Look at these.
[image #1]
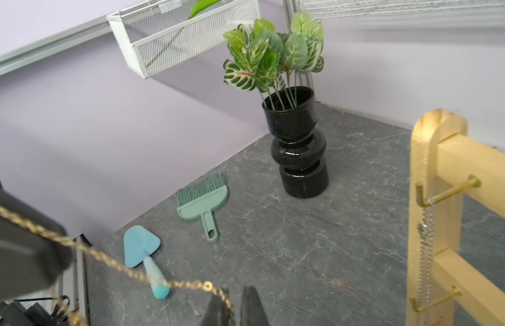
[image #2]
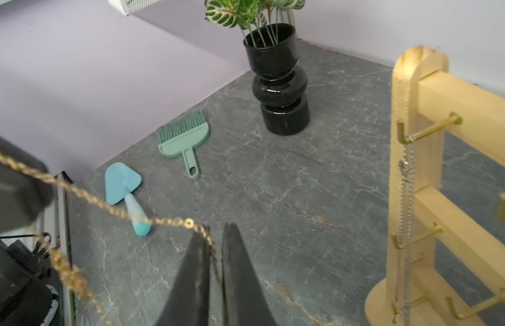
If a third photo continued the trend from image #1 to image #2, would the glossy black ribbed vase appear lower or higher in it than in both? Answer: higher
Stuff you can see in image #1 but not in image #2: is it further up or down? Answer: up
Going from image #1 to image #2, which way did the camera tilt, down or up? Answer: down
